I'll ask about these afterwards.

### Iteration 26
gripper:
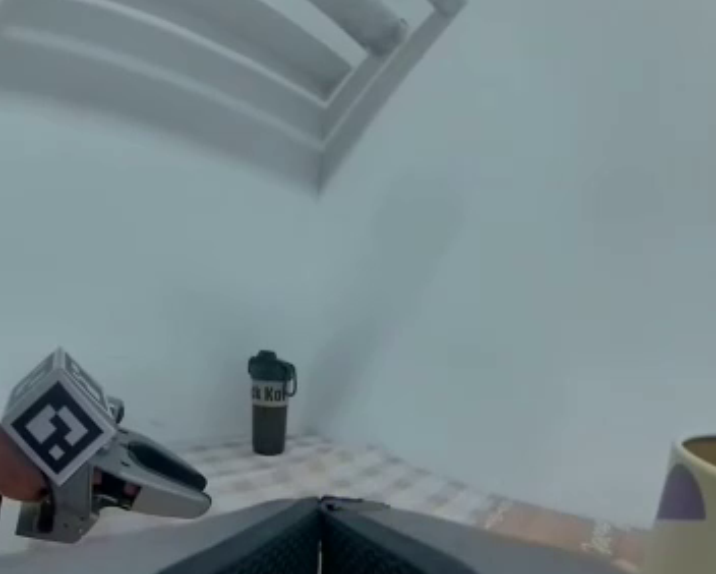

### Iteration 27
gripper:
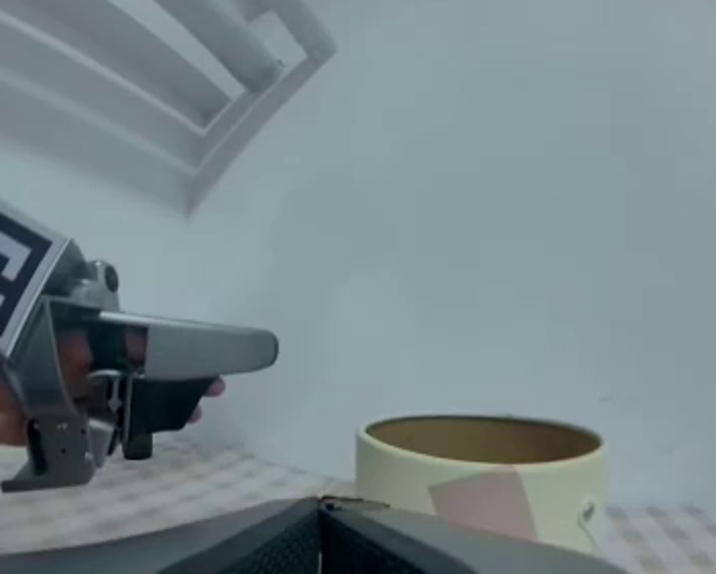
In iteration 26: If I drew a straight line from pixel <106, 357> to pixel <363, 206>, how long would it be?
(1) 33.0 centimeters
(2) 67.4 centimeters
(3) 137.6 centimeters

(2) 67.4 centimeters

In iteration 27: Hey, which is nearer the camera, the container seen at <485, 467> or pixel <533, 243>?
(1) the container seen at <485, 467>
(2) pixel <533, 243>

(1) the container seen at <485, 467>

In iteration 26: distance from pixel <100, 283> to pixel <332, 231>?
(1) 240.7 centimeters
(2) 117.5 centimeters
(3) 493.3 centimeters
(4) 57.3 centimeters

(4) 57.3 centimeters

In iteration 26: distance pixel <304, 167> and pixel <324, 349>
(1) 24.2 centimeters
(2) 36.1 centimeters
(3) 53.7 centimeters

(3) 53.7 centimeters

